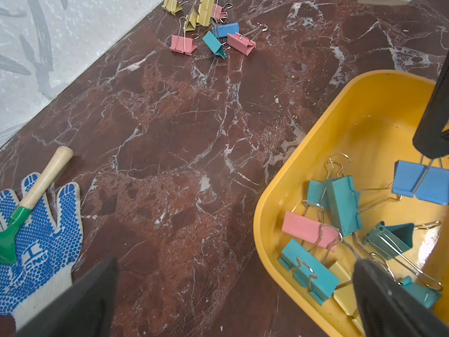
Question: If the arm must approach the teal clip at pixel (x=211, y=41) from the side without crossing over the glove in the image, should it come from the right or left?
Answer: Right

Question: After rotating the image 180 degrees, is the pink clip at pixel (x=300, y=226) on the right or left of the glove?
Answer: Left

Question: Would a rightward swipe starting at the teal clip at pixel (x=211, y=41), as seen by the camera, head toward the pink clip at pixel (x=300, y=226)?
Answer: Yes

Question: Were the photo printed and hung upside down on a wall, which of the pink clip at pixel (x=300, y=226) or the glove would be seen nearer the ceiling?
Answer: The glove

